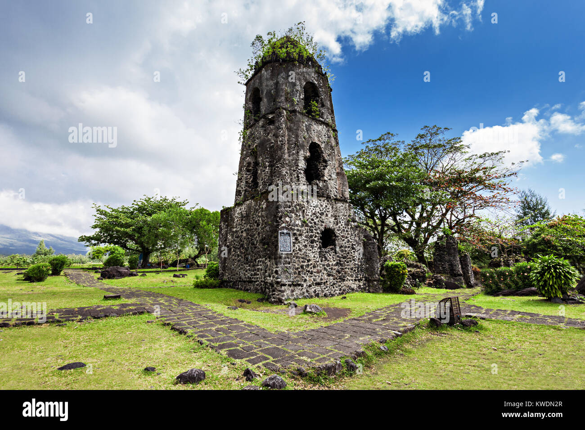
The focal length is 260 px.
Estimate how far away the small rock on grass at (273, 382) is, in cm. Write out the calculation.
Edges: (261, 383), (286, 385)
True size ~ 29.5 cm
Apparent size = sqrt((286 - 261)**2 + (385 - 383)**2) = 25 px
Distance = focal length * true size / apparent size = 260 * 29.5 / 25 = 306.8 cm
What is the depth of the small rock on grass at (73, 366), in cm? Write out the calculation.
Edges: (57, 368), (84, 363)
True size ~ 37.7 cm
Apparent size = sqrt((84 - 57)**2 + (368 - 363)**2) = 27 px
Distance = focal length * true size / apparent size = 260 * 37.7 / 27 = 363.0 cm
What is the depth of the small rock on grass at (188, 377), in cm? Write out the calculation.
Edges: (176, 377), (205, 376)
True size ~ 35.5 cm
Apparent size = sqrt((205 - 176)**2 + (377 - 376)**2) = 29 px
Distance = focal length * true size / apparent size = 260 * 35.5 / 29 = 318.3 cm
